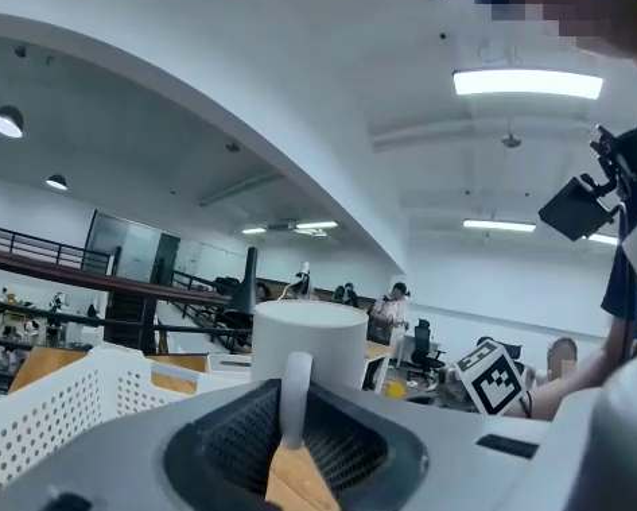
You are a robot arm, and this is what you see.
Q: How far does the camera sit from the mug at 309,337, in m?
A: From where the picture was taken, the mug at 309,337 is about 0.103 metres away.
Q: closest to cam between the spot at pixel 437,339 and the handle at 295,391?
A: Of the handle at 295,391 and the spot at pixel 437,339, the one nearer the lens is the handle at 295,391.
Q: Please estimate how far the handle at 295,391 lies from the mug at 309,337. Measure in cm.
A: The mug at 309,337 lies at a distance from the handle at 295,391 of about 2.9 centimetres.
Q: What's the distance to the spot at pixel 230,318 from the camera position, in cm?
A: In camera coordinates, the spot at pixel 230,318 has a depth of 283.5 centimetres.
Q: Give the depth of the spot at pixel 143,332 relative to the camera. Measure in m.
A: The estimated depth of the spot at pixel 143,332 from the camera is 0.767 metres.
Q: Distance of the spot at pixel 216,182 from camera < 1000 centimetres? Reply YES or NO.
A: YES
